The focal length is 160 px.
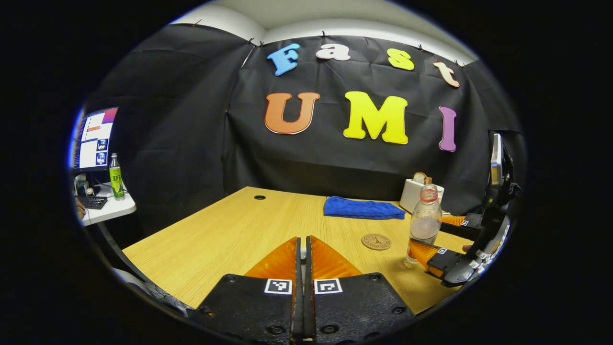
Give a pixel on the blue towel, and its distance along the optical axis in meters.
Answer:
[362,209], 0.545 meters

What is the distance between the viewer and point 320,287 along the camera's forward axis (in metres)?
0.062

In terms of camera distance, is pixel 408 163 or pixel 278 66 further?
pixel 278 66

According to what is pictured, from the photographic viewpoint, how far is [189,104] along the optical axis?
512 millimetres

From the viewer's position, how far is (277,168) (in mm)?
760

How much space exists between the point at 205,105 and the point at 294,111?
507mm

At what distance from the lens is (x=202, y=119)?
615 mm

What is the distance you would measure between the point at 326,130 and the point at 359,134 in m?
0.168

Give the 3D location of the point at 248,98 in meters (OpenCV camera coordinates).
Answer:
(-0.344, -0.513, 0.750)

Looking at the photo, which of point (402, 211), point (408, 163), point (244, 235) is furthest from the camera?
point (408, 163)

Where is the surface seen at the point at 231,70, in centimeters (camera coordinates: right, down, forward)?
(-49.2, -77.5, 66.9)

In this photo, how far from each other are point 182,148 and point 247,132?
373 mm

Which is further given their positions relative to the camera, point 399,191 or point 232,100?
point 232,100

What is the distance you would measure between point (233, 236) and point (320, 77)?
3.042ft

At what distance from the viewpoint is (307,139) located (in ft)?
2.397

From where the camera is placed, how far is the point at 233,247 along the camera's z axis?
273 mm

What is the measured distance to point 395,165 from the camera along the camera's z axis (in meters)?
0.647

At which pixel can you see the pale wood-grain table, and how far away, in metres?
(230, 230), 0.339 metres

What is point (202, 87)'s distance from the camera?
0.546 meters
